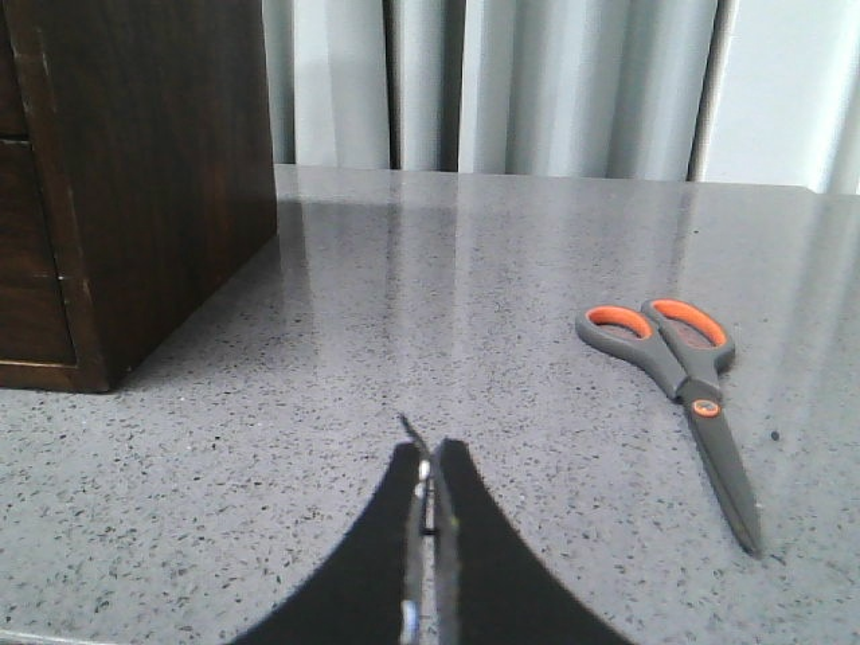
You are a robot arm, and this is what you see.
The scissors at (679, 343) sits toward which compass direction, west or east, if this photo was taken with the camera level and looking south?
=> west
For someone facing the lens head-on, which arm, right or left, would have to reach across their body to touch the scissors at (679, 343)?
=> right
